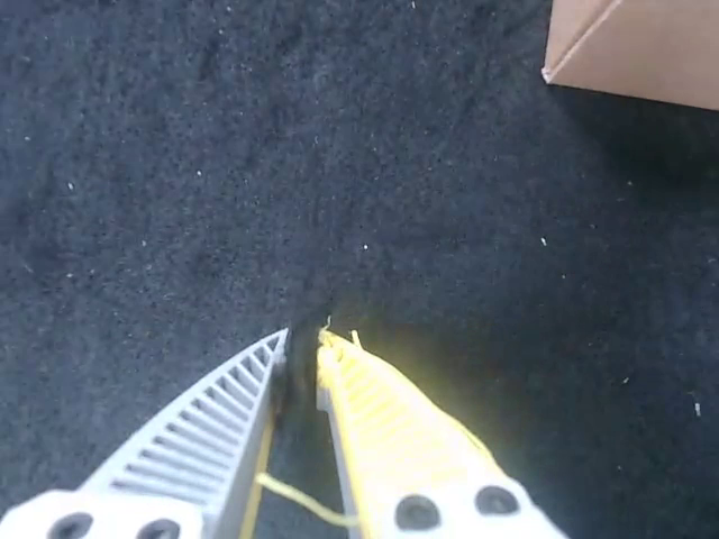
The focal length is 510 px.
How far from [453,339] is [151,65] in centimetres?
11.2

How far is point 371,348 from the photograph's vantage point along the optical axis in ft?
0.44

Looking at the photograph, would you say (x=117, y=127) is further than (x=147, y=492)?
Yes

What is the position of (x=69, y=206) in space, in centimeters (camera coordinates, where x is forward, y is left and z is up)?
(14.0, 7.6, 1.6)

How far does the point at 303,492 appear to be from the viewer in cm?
13.1

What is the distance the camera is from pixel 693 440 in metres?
0.13

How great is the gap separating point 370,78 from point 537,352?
0.09 metres

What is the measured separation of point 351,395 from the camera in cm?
10.4

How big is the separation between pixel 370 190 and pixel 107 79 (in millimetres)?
79

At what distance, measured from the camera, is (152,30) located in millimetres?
143

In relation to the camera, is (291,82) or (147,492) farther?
(291,82)

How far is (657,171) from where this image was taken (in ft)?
0.45

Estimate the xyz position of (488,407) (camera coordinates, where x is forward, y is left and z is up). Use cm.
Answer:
(13.4, -3.7, -3.8)

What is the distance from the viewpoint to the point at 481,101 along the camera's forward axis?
0.14 meters

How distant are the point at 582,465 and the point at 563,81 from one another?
101 mm

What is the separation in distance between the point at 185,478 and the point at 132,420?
6.2 centimetres

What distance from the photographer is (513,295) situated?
13.5 cm

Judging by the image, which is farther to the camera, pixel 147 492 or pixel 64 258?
pixel 64 258

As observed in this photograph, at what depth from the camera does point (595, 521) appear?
131mm

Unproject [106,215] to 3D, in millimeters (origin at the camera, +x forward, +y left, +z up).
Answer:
(140, 66, 13)

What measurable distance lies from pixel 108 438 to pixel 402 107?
0.12m
